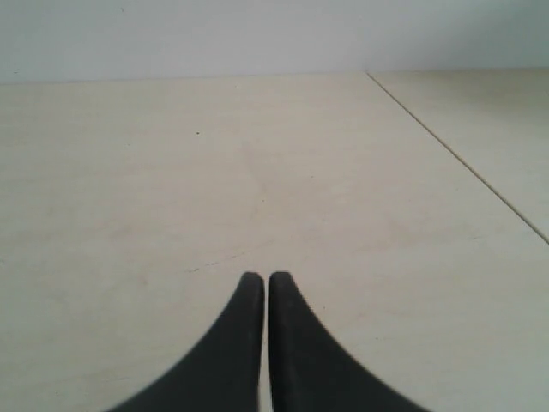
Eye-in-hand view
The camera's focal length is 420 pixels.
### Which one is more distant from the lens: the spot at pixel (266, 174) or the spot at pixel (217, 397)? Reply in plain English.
Of the spot at pixel (266, 174) and the spot at pixel (217, 397), the camera is farther from the spot at pixel (266, 174).

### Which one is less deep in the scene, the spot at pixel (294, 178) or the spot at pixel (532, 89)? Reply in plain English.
Weighing the spot at pixel (294, 178) against the spot at pixel (532, 89) for camera distance, the nearer is the spot at pixel (294, 178).

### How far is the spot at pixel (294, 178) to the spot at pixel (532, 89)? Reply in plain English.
The distance separating the spot at pixel (294, 178) and the spot at pixel (532, 89) is roughly 0.468 meters.

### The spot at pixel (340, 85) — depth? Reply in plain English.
In this image, the depth of the spot at pixel (340, 85) is roughly 0.641 meters.

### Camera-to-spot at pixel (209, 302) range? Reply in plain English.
The distance from the camera to the spot at pixel (209, 302) is 0.300 meters.

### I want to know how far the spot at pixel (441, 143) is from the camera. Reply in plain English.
In camera coordinates, the spot at pixel (441, 143) has a depth of 0.506 meters.

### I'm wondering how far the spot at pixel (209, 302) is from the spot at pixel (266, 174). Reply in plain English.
In the real scene, the spot at pixel (266, 174) and the spot at pixel (209, 302) are separated by 0.169 meters, point to point.

